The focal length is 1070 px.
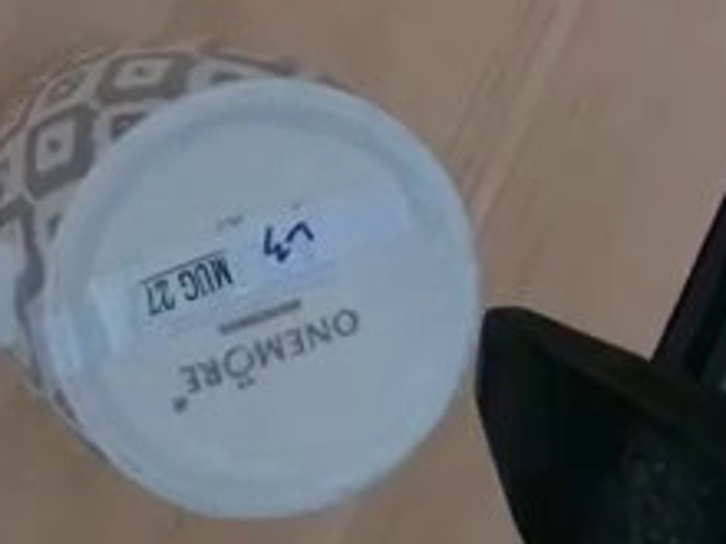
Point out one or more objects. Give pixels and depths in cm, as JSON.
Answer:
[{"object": "grey patterned mug", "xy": [239, 285], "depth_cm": 15.6}]

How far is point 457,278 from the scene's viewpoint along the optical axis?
16.6 cm

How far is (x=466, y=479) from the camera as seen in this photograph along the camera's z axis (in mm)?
290

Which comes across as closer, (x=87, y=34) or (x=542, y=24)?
(x=87, y=34)

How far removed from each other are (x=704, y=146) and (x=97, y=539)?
181 millimetres

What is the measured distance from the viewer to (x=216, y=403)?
15.7cm

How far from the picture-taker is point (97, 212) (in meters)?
0.143

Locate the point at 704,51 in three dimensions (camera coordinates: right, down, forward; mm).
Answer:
(83, -56, 293)

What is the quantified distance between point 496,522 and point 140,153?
0.182 meters

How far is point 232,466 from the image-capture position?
15.8 centimetres

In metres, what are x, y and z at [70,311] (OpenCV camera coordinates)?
(-0.040, 0.006, 0.144)

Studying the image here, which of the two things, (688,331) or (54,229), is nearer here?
(54,229)

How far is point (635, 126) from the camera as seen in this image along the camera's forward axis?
0.289 meters

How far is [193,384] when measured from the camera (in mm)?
155

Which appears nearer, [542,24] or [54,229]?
[54,229]

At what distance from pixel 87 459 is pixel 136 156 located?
0.431ft

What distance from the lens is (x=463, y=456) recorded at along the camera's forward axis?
0.288m

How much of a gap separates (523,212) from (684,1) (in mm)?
67
